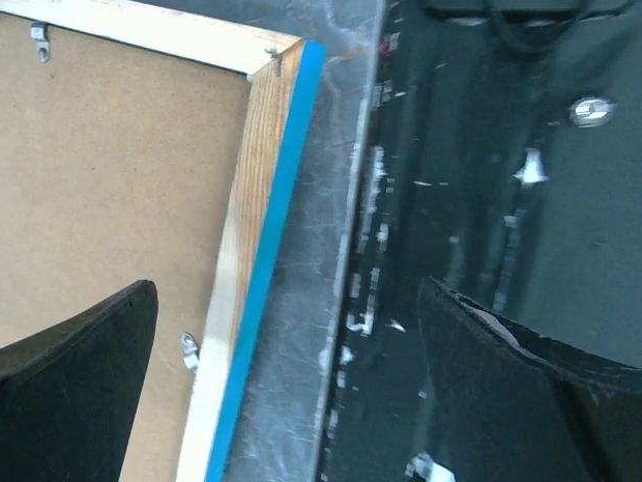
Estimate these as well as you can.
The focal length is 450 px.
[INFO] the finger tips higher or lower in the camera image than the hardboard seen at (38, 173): lower
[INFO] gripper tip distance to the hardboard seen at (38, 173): 15.1 cm
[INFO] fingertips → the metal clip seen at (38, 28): 16.6 cm
